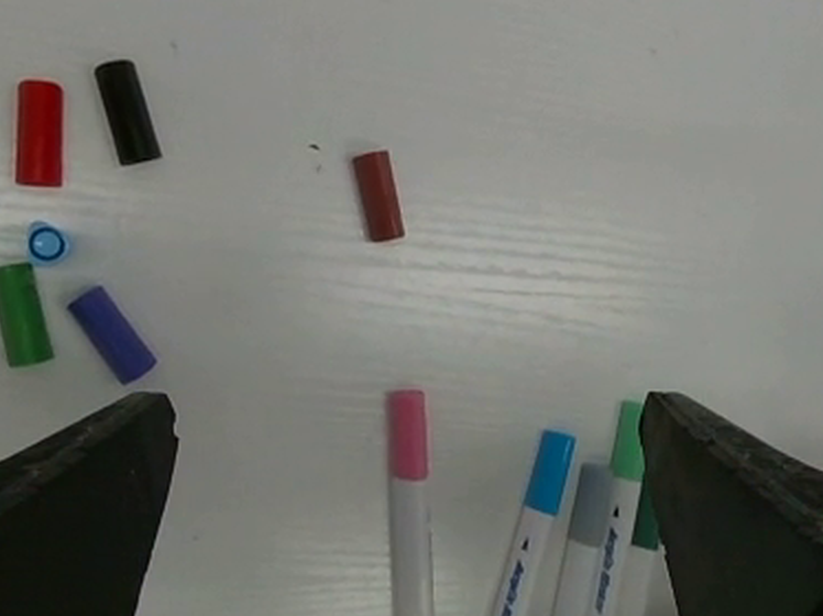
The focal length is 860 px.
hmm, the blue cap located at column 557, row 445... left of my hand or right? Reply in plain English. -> With the gripper as reference, the blue cap located at column 557, row 445 sits to the right.
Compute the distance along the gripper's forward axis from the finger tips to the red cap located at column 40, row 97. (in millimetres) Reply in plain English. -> Projected onto the approach axis, the distance from the fingertips to the red cap located at column 40, row 97 comes to 125 millimetres.
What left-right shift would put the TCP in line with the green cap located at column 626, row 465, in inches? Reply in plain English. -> Compared with the fingertips, the green cap located at column 626, row 465 sits off to the side by 3.1 inches to the right.
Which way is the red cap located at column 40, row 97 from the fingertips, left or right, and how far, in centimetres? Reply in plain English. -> For the fingers to line up with the red cap located at column 40, row 97, the hand should shift 11.0 centimetres to the left.
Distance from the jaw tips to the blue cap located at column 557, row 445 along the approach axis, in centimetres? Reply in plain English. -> In the gripper's forward direction, the gap from the tips to the blue cap located at column 557, row 445 measures 8.4 centimetres.
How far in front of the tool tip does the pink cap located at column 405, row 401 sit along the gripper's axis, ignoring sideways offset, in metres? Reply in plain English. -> The approach depth from the fingertips to the pink cap located at column 405, row 401 is about 0.084 metres.
